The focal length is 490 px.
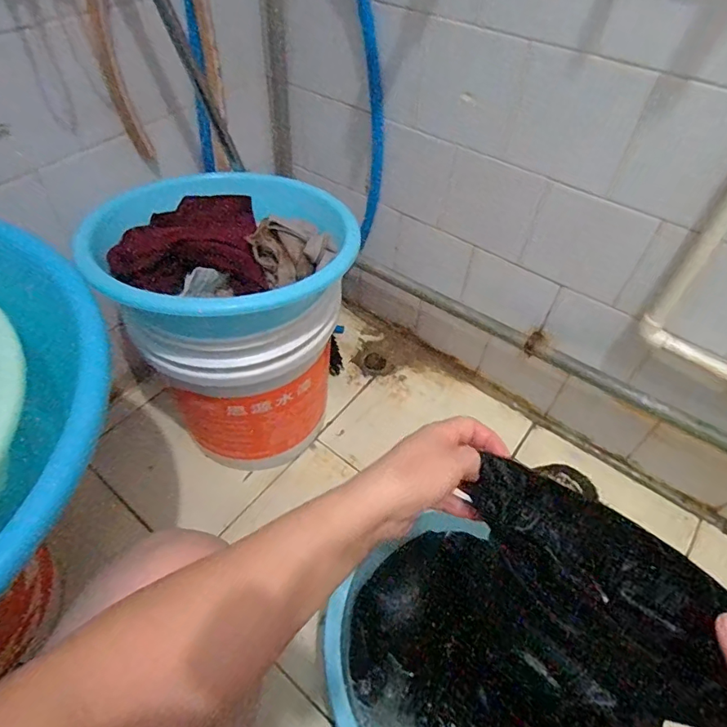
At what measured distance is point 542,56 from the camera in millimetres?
579

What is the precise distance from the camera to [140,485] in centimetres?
86.0

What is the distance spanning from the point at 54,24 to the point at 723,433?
3.490 feet

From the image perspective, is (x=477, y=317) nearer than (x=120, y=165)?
No

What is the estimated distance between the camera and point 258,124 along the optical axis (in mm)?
923

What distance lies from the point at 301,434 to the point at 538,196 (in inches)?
20.90

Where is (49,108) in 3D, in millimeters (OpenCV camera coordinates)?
(-418, -339, 625)

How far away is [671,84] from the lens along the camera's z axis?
0.526 m

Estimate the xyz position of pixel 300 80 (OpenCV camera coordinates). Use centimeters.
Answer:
(-10.5, -46.5, 78.3)

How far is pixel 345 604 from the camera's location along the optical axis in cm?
60.4

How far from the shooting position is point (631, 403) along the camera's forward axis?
817mm

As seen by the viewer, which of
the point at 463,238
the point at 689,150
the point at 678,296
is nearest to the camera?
the point at 689,150

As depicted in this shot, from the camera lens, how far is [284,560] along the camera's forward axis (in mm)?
312

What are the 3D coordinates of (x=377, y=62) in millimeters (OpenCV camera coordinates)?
(20, -443, 704)

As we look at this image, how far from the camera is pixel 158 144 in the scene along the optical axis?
2.557ft

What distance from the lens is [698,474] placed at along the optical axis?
83.3cm

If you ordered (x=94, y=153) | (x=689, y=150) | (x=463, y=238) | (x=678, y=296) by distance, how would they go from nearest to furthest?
(x=689, y=150) → (x=678, y=296) → (x=94, y=153) → (x=463, y=238)

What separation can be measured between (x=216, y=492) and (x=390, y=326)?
0.495m

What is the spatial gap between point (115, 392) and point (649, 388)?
3.013 feet

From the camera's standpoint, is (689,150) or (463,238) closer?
(689,150)

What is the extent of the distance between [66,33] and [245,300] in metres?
0.423

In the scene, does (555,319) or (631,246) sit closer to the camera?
(631,246)

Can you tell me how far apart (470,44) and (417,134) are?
0.148 meters
